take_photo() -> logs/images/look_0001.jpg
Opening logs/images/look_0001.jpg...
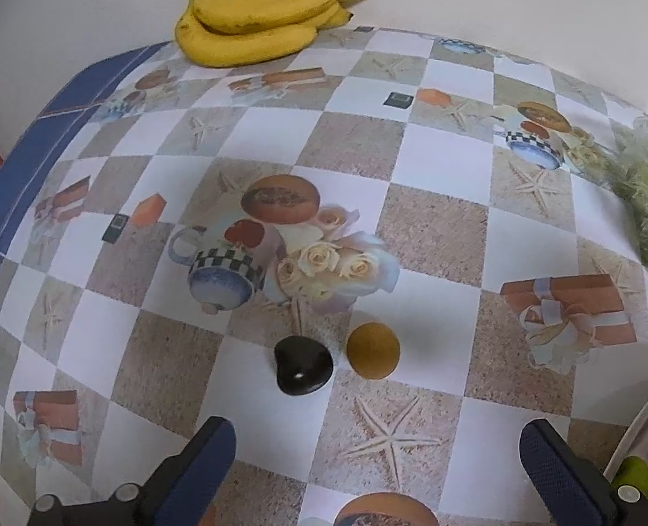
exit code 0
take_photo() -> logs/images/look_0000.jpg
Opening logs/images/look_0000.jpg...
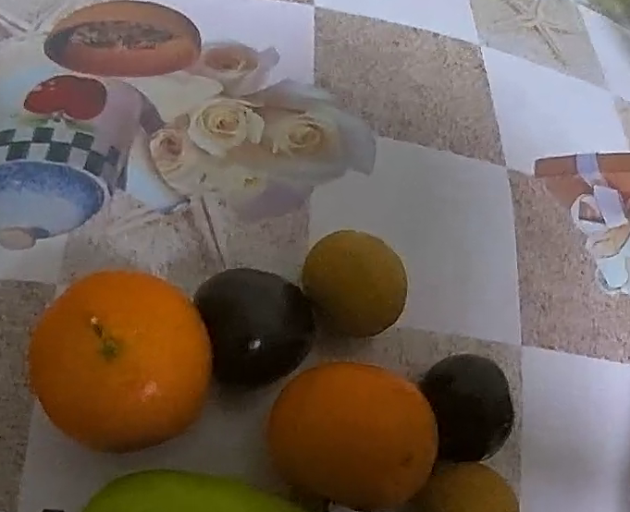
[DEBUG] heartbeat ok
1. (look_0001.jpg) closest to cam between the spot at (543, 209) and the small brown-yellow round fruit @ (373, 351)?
small brown-yellow round fruit @ (373, 351)
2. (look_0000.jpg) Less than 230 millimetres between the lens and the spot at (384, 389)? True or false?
True
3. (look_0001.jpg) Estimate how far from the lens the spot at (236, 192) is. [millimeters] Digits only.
226
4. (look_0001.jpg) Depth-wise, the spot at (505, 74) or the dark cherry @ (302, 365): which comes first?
dark cherry @ (302, 365)
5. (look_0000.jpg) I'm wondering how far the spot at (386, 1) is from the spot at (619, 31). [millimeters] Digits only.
136
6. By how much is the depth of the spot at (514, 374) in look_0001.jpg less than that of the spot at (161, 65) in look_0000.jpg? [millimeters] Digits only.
23
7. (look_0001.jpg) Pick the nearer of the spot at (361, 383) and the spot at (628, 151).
spot at (361, 383)
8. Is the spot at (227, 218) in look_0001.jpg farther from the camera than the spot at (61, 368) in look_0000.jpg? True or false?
True
